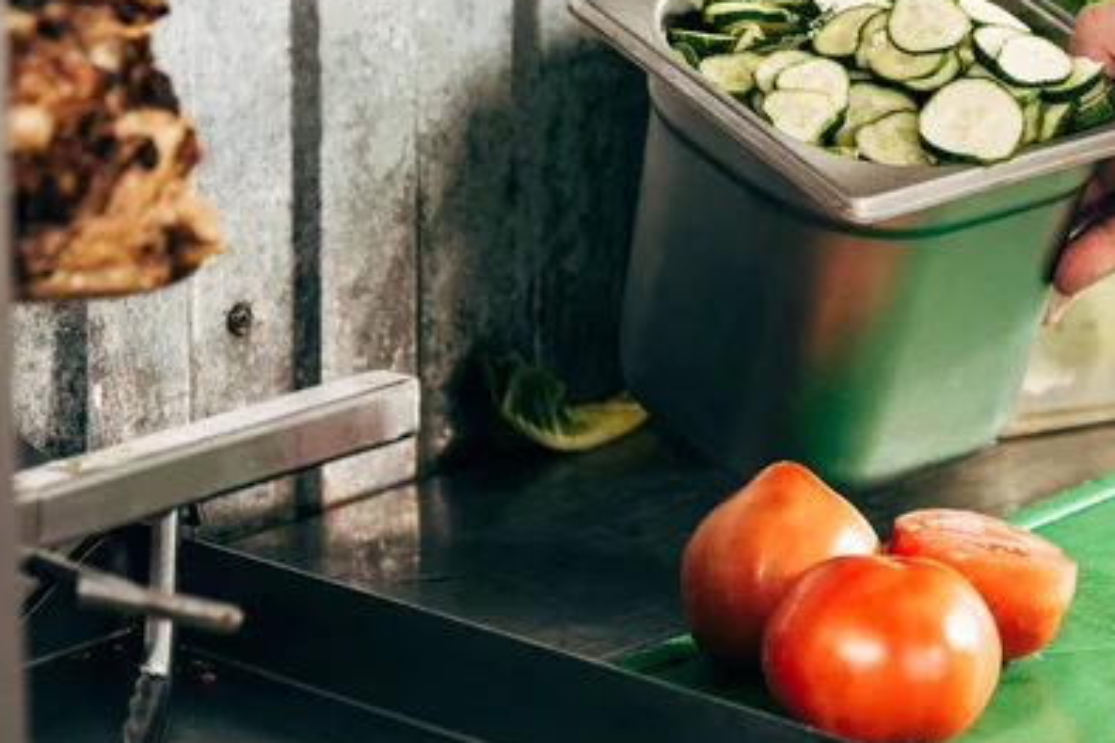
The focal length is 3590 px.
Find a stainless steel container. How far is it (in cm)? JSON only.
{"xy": [836, 241], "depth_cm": 119.3}
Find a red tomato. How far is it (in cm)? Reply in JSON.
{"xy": [882, 651], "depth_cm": 107.1}
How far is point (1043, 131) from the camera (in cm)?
122.0
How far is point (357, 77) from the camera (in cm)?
127.5
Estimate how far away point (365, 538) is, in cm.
127.6
